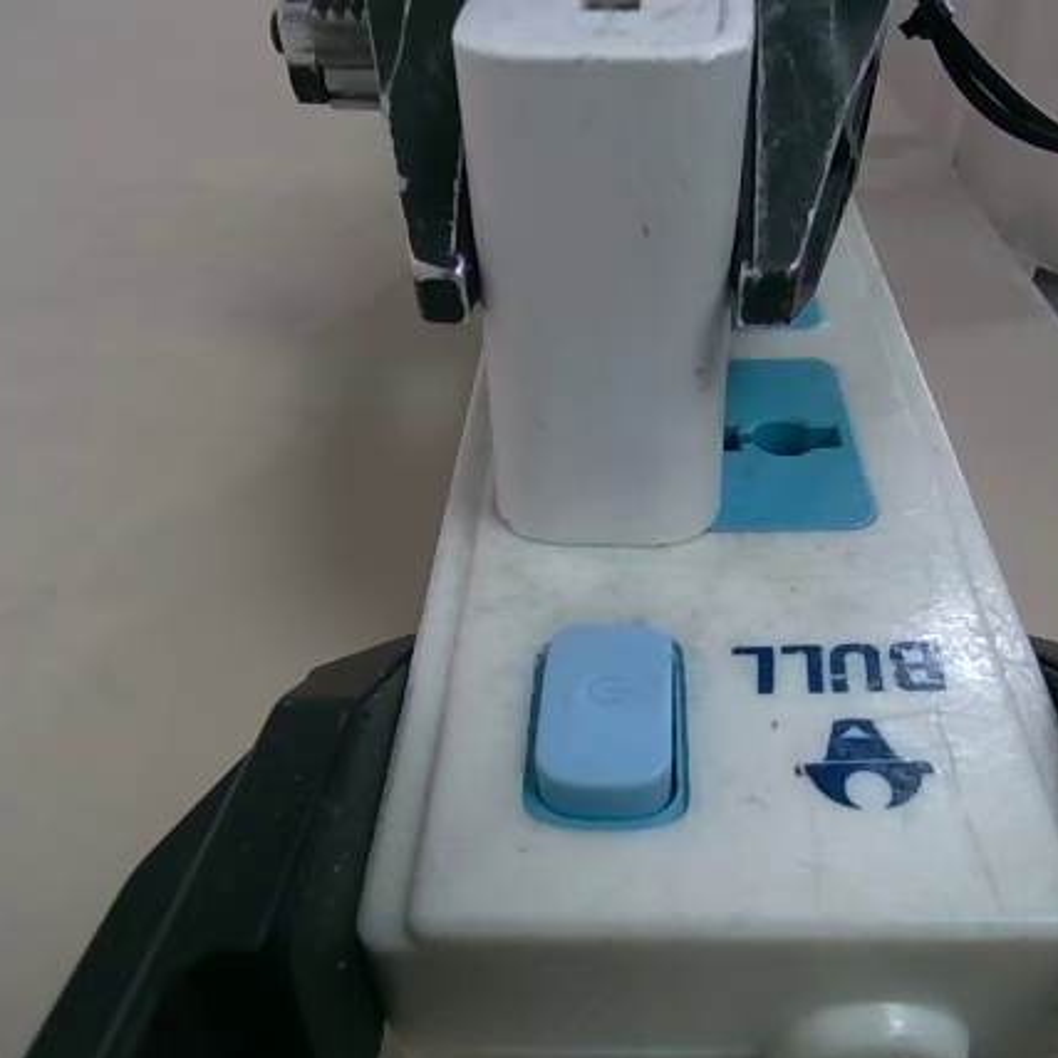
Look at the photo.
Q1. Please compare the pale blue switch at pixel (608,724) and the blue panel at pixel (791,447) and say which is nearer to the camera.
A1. the pale blue switch

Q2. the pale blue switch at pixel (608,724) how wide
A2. 1.2 centimeters

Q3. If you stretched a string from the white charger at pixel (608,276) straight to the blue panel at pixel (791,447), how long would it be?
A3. 4.6 centimeters

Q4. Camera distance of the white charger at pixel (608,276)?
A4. 7.4 centimeters

